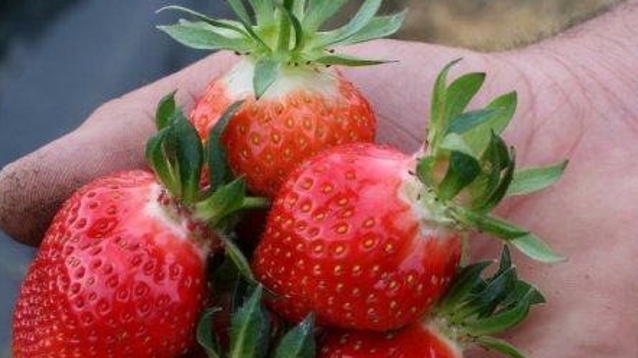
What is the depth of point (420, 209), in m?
0.27
